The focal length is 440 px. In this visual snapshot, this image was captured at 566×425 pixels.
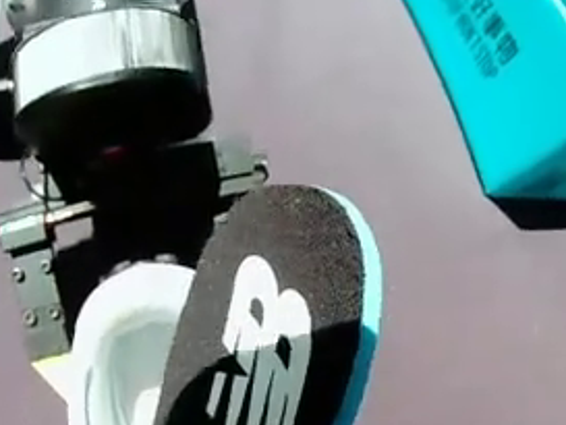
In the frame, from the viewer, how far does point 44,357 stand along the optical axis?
0.162m

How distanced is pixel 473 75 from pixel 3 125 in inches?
13.81

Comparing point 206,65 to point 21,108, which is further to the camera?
point 206,65

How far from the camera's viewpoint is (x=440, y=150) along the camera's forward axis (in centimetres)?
32.9

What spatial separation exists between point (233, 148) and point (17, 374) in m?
0.171

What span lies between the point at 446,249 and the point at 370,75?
0.153 m

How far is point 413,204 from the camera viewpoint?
0.990 feet

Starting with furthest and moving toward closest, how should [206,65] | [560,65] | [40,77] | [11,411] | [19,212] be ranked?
1. [206,65]
2. [560,65]
3. [11,411]
4. [19,212]
5. [40,77]

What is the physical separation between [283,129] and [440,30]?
185 millimetres

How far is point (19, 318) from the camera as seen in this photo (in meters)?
0.215

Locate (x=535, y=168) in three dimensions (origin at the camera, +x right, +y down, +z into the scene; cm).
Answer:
(17.6, -4.1, 27.4)

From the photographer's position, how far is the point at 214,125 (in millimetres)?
291

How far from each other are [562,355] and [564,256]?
0.089m

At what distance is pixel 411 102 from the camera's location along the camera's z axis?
0.342 m

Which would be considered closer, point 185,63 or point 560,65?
point 185,63

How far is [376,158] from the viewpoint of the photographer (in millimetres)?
310

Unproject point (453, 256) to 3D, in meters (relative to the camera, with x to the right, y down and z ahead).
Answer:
(0.120, 0.027, 0.293)

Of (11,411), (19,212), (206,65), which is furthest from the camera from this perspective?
(206,65)

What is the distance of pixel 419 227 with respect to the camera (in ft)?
0.969

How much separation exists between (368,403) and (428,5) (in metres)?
0.347

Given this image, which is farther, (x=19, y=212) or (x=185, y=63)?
(x=19, y=212)

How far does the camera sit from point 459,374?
0.259 meters

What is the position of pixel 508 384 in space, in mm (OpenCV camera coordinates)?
(163, 114, 264)
